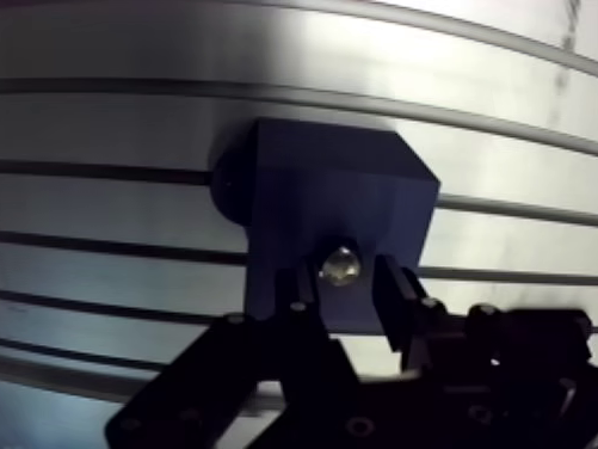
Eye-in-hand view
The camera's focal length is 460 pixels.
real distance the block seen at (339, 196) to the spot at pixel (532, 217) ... 16.9 centimetres
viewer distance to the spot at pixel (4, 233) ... 25.6 centimetres
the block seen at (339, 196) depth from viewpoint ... 17.7 centimetres
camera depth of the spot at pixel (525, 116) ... 23.8 centimetres
